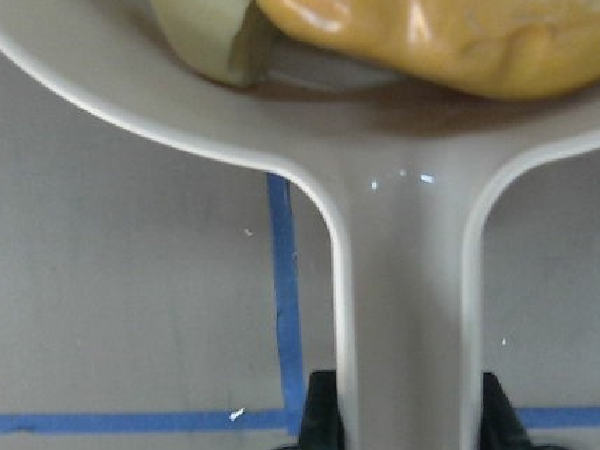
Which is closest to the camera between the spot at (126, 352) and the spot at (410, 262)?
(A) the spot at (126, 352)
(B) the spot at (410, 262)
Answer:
B
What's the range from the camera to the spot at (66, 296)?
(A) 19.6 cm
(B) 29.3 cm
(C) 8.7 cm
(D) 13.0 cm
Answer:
B
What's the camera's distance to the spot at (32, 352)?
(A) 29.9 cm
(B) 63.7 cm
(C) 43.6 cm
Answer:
A
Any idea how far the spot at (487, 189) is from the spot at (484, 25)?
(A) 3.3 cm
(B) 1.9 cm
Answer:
A
